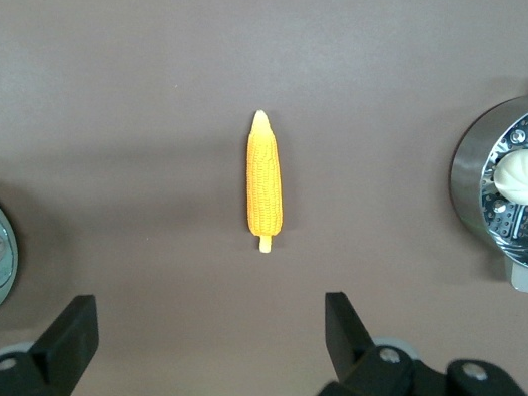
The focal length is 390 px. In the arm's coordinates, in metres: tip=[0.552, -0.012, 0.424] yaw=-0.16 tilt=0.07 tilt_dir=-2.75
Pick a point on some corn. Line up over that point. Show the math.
Corn: at (262, 164)
Where the gripper would land: (244, 153)
Error right in the image ≈ 0.027 m
Error up in the image ≈ -0.010 m
Image right, in the arm's axes = (cos(yaw), sin(yaw)) = (cos(-0.16), sin(-0.16)) = (0.987, -0.159)
Image up, in the arm's axes = (-sin(yaw), cos(yaw)) = (0.159, 0.987)
Move = error right × image right + error up × image up = 0.027 × (0.987, -0.159) + (-0.010) × (0.159, 0.987) = (0.025, -0.014) m
Target = tip + move = (0.552, -0.012) + (0.025, -0.014) = (0.577, -0.026) m
Length of the move = √(0.025² + (-0.014)²) = 0.029 m
Lined up before moving (within 0.02 m)? 0.029 ≥ 0.02, so no
